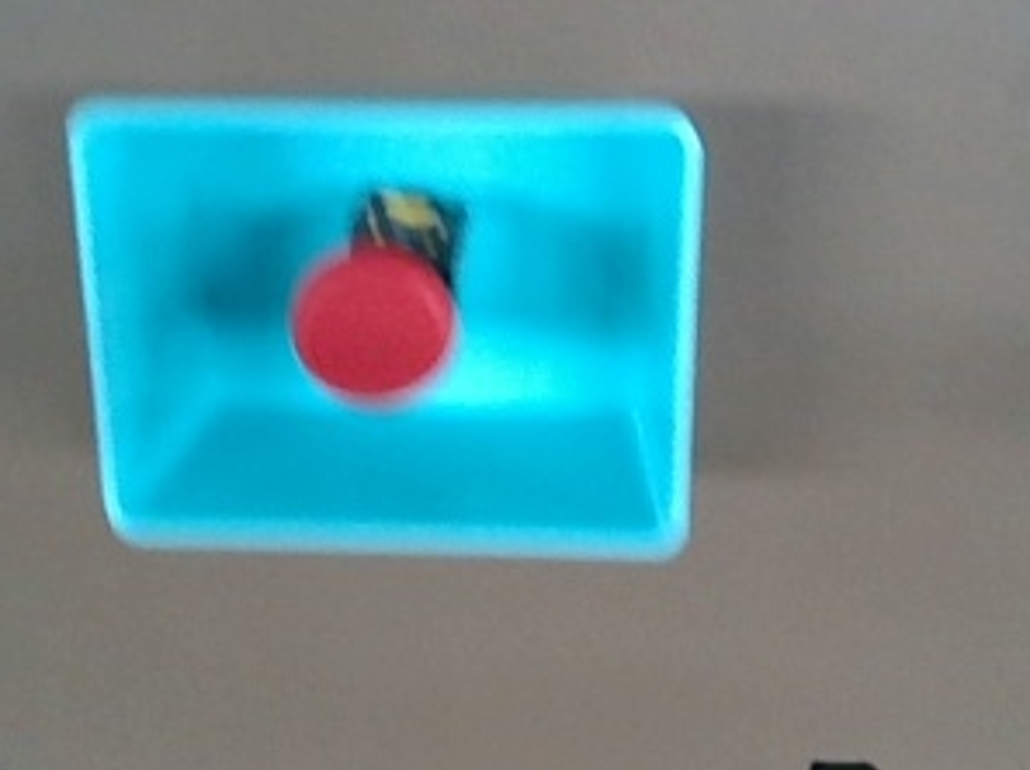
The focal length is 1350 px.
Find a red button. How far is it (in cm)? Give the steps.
Location: (372, 310)
Edges: (302, 360), (445, 289)
Span in the image = sqrt((445 - 302)**2 + (360 - 289)**2) = 160 px
Real span ~ 3.7 cm
Distance = focal length * real span / span in the image = 1350 * 3.7 / 160 = 31.2 cm
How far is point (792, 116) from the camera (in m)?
0.366
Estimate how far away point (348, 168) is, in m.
0.376
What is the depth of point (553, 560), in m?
0.409
